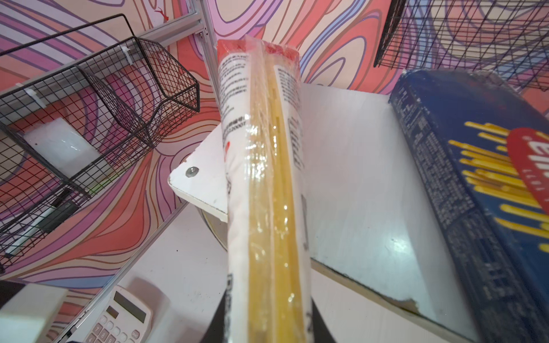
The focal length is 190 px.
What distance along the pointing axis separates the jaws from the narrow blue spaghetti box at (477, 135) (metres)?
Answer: Approx. 0.050 metres.
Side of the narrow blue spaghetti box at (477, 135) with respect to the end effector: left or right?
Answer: It's right for the narrow blue spaghetti box at (477, 135).
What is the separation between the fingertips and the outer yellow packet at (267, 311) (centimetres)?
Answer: 4.2 centimetres, roughly.
